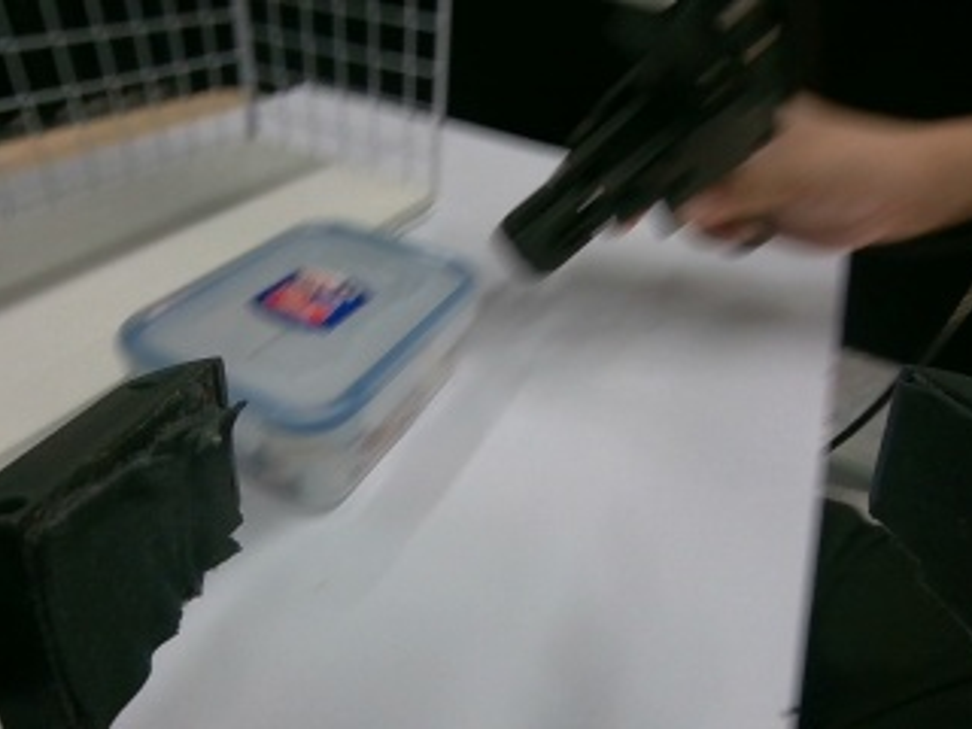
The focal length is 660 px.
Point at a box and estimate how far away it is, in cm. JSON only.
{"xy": [332, 314], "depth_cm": 24.3}
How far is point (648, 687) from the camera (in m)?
0.195
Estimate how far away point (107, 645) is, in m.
0.065
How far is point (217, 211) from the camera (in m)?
0.377
